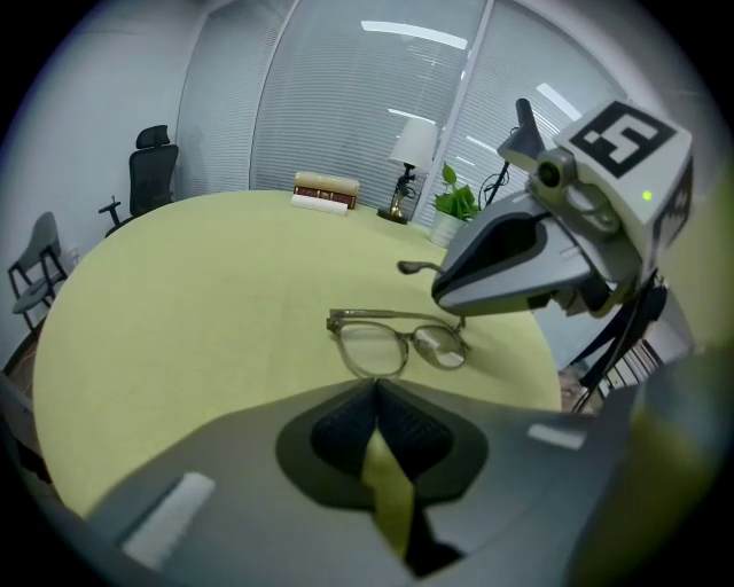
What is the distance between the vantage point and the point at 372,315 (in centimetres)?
17.2

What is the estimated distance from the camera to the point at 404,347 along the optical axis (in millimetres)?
150

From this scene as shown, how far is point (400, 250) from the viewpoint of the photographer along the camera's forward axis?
1.184 feet

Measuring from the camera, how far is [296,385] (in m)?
0.101

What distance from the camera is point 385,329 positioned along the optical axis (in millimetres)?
163

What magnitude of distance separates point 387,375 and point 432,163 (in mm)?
942

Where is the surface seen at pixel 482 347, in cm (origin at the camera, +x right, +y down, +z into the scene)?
(12.8, 6.6, 17.4)

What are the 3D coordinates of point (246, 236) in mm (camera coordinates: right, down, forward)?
(-205, -89, 242)

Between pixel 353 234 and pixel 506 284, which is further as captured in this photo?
pixel 353 234

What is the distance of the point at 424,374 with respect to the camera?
0.132m

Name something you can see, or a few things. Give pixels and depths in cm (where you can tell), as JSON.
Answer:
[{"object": "glasses", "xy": [395, 341]}, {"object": "small lamp", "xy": [407, 159], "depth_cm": 48.8}]

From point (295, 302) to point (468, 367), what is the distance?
0.591ft

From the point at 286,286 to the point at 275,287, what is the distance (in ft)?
0.036

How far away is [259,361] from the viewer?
4.14 inches

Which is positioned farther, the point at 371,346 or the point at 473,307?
the point at 371,346

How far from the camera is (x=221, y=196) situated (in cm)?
42.3

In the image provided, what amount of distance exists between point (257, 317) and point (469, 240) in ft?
0.619

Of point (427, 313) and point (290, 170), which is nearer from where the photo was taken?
point (427, 313)
